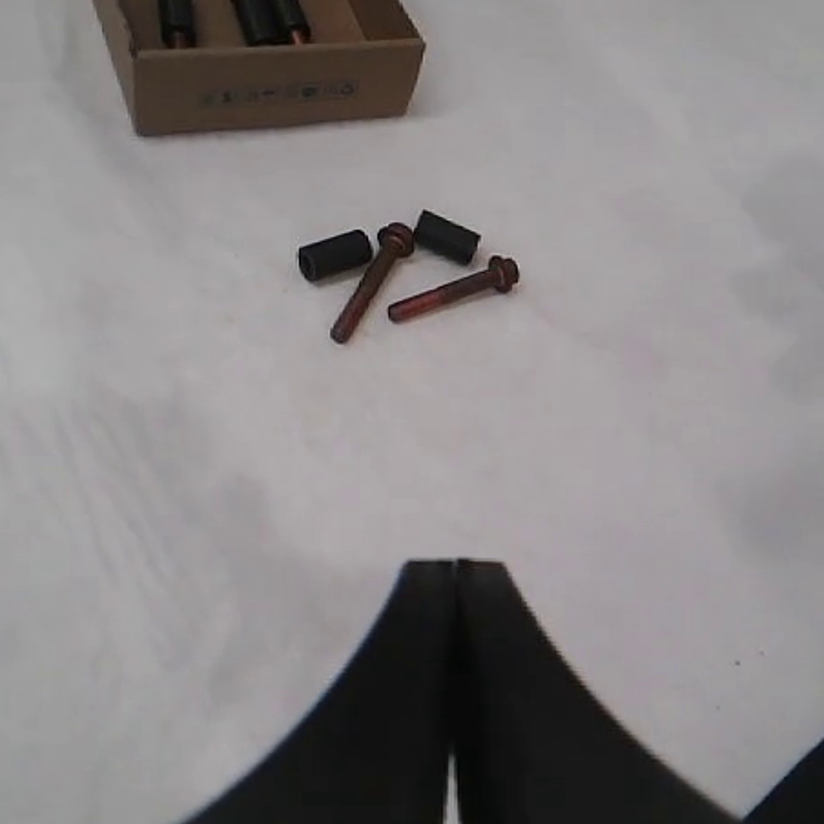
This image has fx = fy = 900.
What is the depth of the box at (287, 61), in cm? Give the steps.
Physical size ~ 15.2 cm
Edge pixels: (113, 61), (420, 61)
Apparent size = 420 - 113 = 307 px
Distance = focal length * physical size / apparent size = 900 * 15.2 / 307 = 44.6 cm
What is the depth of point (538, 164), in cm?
51.2
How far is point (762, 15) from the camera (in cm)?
63.9
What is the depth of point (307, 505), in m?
0.38
